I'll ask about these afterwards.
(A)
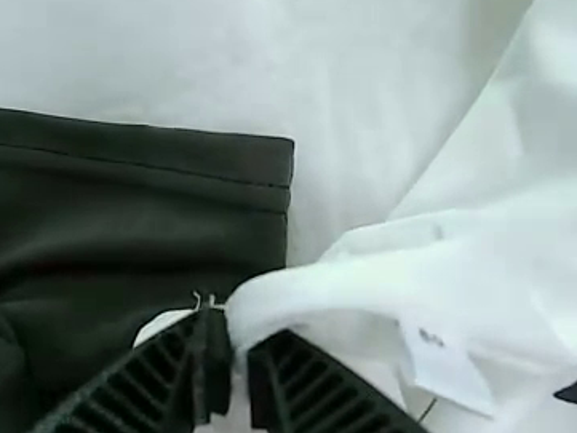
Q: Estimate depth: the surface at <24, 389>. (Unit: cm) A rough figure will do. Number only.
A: 20
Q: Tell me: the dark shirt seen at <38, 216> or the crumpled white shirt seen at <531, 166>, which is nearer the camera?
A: crumpled white shirt
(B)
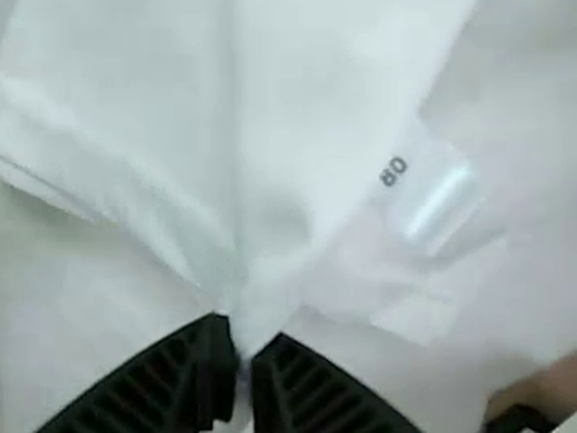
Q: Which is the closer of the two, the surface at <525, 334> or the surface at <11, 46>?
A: surface at <11, 46>
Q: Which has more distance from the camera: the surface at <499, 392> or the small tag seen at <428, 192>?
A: surface at <499, 392>
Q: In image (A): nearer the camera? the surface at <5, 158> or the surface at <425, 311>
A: surface at <425, 311>
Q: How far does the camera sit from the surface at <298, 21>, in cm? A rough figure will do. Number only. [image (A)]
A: 19
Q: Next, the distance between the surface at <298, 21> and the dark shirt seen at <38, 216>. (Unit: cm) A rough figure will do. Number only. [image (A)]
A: 10
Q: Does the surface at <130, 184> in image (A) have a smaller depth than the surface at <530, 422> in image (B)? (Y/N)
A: Y
